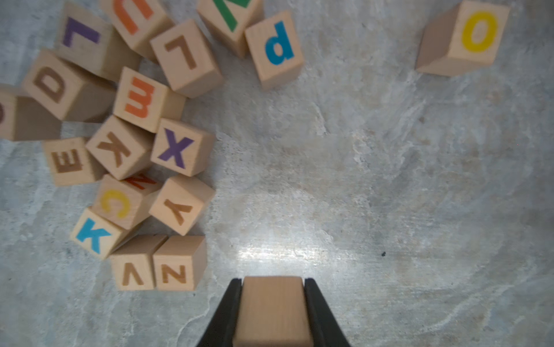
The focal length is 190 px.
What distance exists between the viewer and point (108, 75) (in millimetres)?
128

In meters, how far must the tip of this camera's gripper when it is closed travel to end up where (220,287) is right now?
0.113

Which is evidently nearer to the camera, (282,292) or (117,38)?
(282,292)

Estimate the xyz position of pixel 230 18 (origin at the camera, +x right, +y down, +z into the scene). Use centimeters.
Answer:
(-2.5, -8.7, 11.4)

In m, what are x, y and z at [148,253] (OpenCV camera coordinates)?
(-0.094, 0.054, 0.147)

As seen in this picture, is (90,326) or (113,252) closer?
(113,252)

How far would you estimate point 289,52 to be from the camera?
0.388 feet

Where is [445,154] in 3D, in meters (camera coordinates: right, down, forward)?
(0.141, -0.017, 0.158)

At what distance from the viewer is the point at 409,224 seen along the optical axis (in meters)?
0.170

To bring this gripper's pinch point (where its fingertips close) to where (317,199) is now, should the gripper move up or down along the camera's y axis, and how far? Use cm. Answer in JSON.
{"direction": "up", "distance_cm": 3.2}

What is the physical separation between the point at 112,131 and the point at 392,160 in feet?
0.680

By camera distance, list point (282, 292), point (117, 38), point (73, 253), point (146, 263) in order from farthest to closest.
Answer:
point (73, 253) > point (146, 263) > point (117, 38) > point (282, 292)

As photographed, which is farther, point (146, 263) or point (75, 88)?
point (146, 263)

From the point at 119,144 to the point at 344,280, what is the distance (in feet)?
0.686

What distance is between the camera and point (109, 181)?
13.5 centimetres

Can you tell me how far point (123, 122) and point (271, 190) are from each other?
114 millimetres

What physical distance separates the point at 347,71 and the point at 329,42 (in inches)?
0.93

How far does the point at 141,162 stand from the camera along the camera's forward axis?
13.9cm

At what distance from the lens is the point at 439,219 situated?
169mm

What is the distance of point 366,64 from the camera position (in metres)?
0.146

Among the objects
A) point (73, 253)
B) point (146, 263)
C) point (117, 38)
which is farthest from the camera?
point (73, 253)

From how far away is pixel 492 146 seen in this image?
15.6 cm

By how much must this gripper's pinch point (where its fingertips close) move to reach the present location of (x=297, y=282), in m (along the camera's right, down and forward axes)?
(0.012, -0.004, -0.003)

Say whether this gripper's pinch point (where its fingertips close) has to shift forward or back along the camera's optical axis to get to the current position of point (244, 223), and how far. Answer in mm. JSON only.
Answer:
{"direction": "forward", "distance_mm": 76}

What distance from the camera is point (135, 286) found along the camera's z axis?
15.1cm

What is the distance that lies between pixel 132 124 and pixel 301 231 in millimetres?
151

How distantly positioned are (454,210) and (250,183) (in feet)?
0.582
